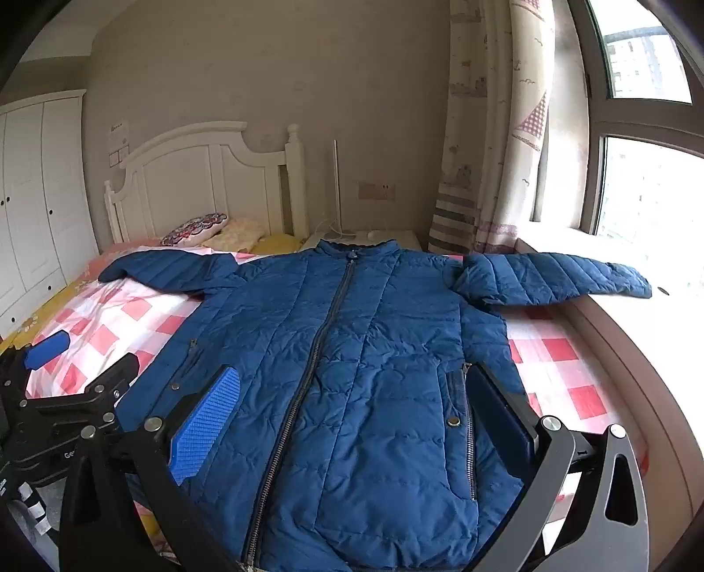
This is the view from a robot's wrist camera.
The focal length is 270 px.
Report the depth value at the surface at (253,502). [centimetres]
14.7 centimetres.
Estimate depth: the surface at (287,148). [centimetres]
110.5 centimetres.
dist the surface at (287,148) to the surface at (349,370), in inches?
45.1 inches.
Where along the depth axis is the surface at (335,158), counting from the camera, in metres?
1.147 metres.
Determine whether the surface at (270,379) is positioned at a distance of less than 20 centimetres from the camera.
No.
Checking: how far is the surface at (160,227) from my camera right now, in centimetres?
128.2 centimetres.
